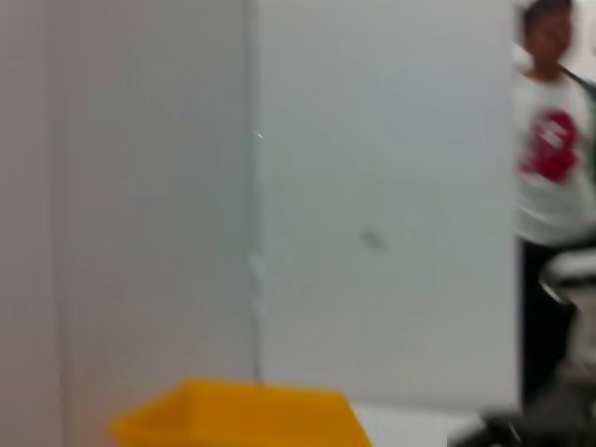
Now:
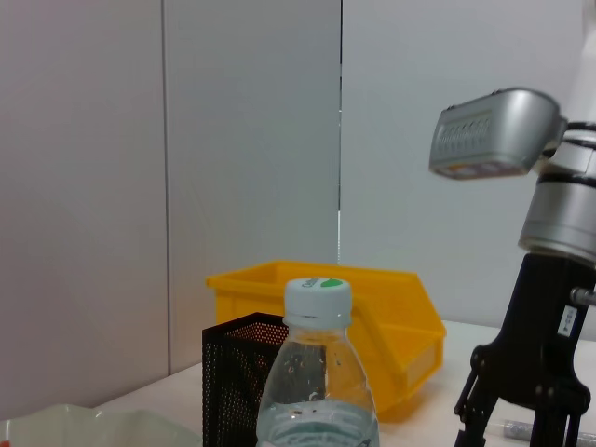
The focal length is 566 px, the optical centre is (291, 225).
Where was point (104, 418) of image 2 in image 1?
out of view
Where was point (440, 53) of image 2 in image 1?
[345, 128]
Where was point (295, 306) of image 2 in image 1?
out of view
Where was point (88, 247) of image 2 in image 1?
out of view
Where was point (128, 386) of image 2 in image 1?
out of view
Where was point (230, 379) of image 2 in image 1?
out of view
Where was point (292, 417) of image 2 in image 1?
out of view
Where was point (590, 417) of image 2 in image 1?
out of view
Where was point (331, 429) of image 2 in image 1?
out of view
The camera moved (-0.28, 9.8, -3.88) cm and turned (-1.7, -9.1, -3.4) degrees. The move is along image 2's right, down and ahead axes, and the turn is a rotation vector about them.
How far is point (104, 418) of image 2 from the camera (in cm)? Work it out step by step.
Same point in image 1: out of view, so can't triangulate
Depth ≈ 41.5 cm
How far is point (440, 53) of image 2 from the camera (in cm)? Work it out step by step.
Same point in image 1: (345, 128)
Lens distortion: small
Without the rotation = (345, 128) rotated by (1.7, 9.1, 3.4) degrees = (445, 114)
Shift in y = 114 - 53 = 61 px
Pixels from centre = 114 - 225 = -111 px
Depth = (focal length × move down - pixels from centre × move ahead) / shift = (566 × 9.8 - (-111) × (-3.88)) / 61 = (5546.8 - 430.68) / 61 = 5116.12 / 61 = 83.9 cm
